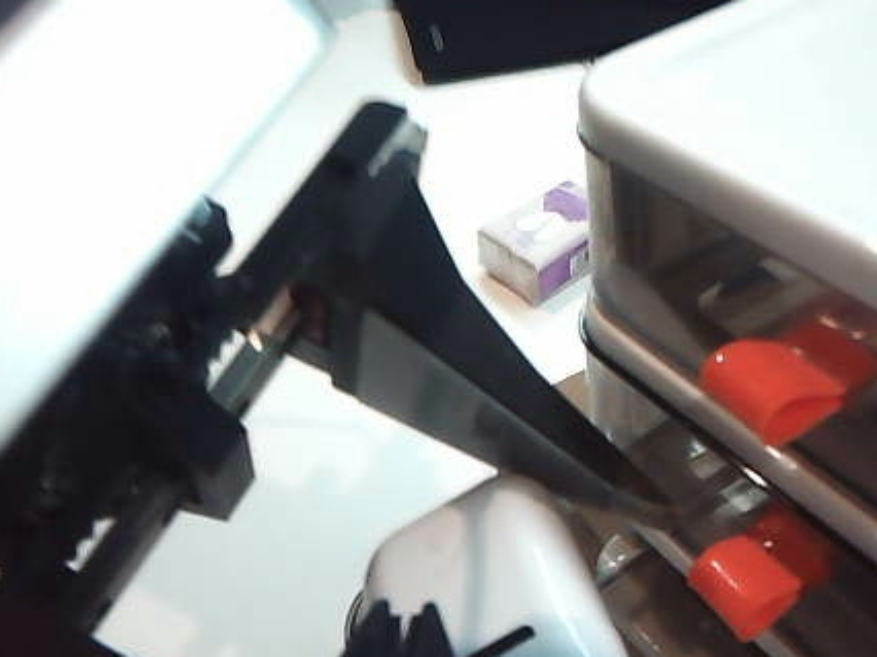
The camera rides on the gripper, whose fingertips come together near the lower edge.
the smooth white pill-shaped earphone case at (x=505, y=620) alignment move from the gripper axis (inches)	0.4 to the right, then 1.9 down
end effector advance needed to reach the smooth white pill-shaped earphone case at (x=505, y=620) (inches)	1.6
